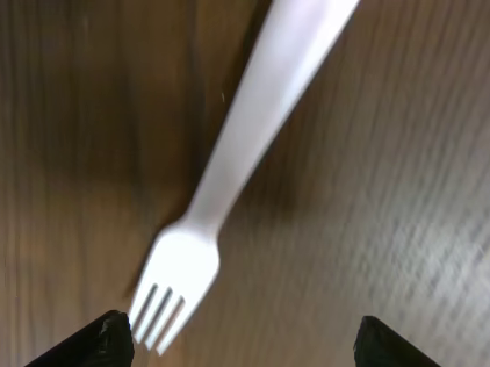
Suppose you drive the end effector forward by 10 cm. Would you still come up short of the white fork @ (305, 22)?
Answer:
No
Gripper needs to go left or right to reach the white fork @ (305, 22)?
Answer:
Right
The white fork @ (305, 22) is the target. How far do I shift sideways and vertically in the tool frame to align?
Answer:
Right by 2.0 cm; up by 7.5 cm
